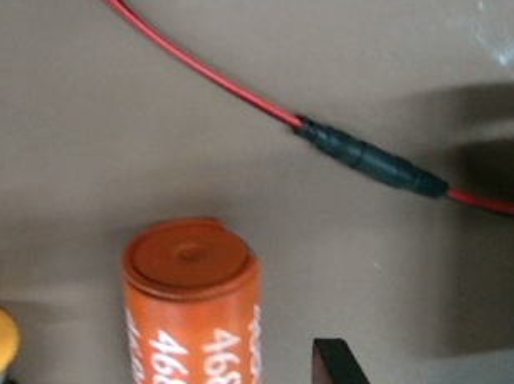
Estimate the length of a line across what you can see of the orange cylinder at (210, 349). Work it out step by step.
Physical size ≈ 4.2 cm
Endpoints: (129, 351), (259, 349)
Apparent size = √((259 - 129)² + (351 - 349)²) = 130 px
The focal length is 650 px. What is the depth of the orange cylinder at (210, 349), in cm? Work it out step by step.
Depth = focal length × physical size / apparent size = 650 × 4.2 / 130 = 21.0 cm
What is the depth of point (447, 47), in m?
0.218
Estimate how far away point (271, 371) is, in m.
0.261
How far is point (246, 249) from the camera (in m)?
0.214
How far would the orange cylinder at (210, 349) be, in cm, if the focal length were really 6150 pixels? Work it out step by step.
Depth = focal length × physical size / apparent size = 6150 × 4.2 / 130 = 198.7 cm
